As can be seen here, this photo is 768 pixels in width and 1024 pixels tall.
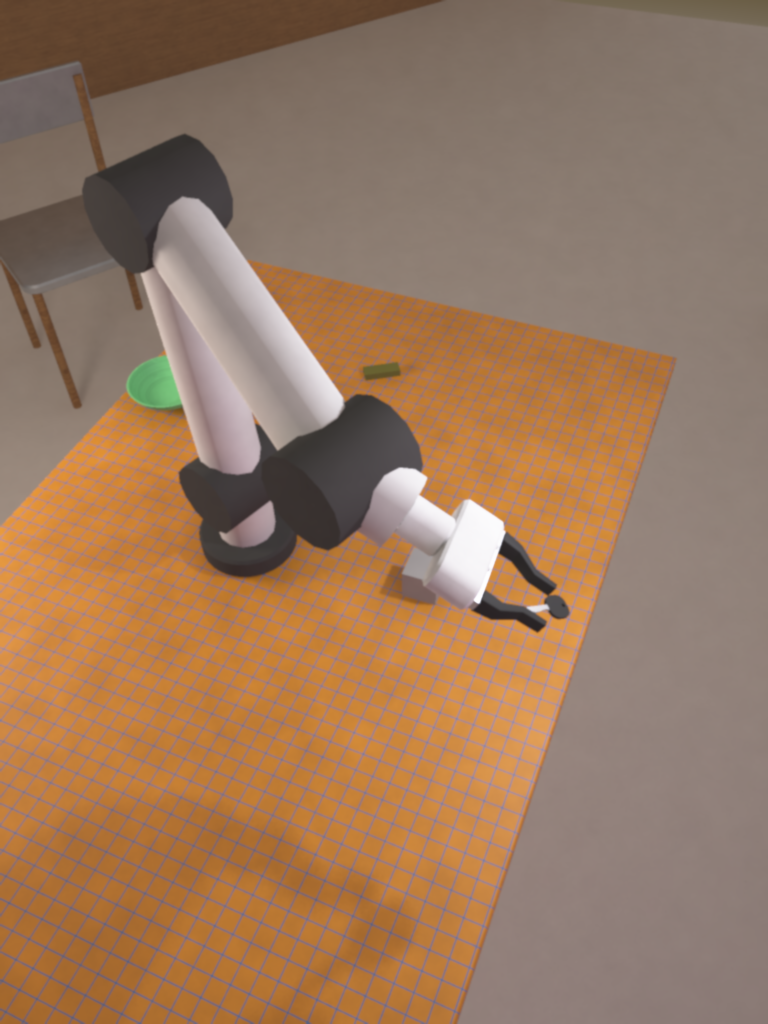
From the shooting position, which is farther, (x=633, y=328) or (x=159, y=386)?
(x=633, y=328)

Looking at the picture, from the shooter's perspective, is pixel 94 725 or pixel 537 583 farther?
pixel 94 725

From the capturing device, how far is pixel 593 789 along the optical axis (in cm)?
200.7

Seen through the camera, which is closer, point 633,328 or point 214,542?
point 214,542

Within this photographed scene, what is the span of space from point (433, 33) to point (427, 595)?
14.926ft

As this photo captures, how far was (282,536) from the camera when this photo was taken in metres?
1.278

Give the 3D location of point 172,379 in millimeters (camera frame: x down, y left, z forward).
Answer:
(-229, 365, 1563)

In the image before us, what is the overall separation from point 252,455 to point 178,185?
36.4 cm

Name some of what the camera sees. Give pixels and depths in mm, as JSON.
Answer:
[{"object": "key", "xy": [553, 607], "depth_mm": 886}]

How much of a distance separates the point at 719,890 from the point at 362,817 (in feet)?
3.824

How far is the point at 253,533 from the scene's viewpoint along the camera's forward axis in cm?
124.9

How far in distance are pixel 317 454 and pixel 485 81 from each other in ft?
13.923

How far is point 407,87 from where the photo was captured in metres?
4.440

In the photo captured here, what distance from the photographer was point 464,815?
103.7 centimetres

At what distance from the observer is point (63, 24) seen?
415.7 cm

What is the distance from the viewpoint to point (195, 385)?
1066 mm

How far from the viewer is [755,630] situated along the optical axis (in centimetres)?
227.8

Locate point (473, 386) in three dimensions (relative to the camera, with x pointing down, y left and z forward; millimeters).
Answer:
(-214, -152, 1539)
